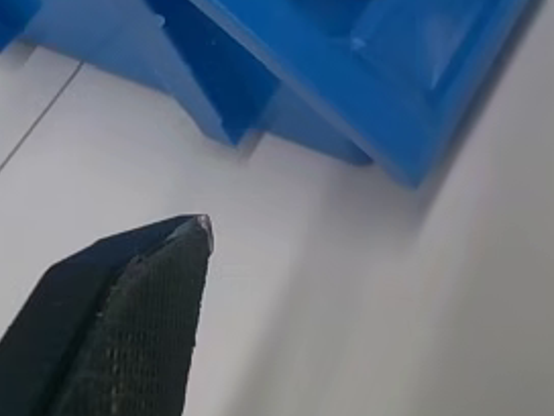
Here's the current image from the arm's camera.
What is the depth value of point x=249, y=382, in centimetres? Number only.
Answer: 18.5
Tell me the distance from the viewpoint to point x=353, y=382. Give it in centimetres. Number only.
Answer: 17.5
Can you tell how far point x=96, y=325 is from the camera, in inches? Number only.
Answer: 2.9
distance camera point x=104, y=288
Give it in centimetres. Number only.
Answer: 7.9
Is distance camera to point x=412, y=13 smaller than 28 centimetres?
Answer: Yes
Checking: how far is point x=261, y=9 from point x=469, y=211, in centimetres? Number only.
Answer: 7.2
